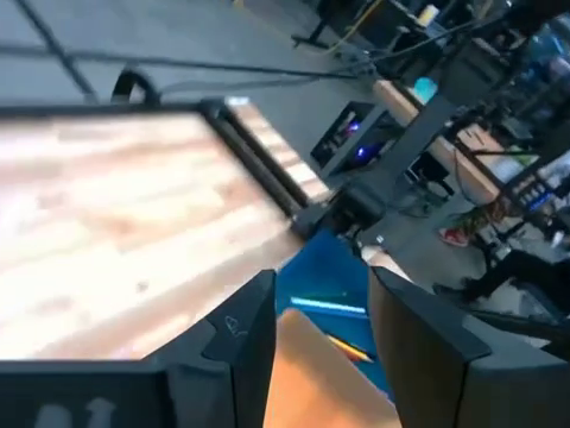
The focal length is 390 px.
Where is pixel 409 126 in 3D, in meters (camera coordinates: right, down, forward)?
(0.190, -0.134, 0.589)

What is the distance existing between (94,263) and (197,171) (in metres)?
0.27

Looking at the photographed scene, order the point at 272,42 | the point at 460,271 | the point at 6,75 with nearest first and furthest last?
the point at 6,75
the point at 460,271
the point at 272,42

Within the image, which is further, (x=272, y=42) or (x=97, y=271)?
(x=272, y=42)

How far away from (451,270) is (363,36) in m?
3.05

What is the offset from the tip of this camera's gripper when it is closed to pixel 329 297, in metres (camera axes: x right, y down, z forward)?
(0.064, 0.121, 0.536)

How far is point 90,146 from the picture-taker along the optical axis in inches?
22.78

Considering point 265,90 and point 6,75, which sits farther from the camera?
point 265,90

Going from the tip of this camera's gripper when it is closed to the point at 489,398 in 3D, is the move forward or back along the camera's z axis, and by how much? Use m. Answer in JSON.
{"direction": "back", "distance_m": 0.057}

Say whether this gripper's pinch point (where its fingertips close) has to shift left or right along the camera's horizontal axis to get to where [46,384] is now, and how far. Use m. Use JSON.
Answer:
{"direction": "left", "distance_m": 0.033}

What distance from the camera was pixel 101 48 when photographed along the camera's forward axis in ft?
7.82

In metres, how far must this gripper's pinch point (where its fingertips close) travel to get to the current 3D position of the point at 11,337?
0.39

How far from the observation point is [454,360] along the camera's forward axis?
6.1 cm

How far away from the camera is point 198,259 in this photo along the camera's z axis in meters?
0.55

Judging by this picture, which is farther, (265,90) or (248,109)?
(265,90)

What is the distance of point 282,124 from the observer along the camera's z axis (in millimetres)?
3084

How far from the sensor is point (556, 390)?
4.1cm

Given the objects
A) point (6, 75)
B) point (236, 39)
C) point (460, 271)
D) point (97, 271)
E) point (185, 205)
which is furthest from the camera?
point (236, 39)

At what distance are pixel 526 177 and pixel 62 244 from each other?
200.7 cm

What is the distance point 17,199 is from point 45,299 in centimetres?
13.9

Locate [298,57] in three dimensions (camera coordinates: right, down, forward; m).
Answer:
(0.155, -1.793, 4.420)

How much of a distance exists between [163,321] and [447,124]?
49.9 centimetres

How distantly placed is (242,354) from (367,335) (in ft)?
2.01

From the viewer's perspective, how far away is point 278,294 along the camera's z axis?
0.59 meters

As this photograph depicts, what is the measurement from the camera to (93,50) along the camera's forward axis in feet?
7.60

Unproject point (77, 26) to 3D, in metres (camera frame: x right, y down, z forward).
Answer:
(-1.301, -1.174, 2.399)

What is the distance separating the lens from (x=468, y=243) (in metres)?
3.31
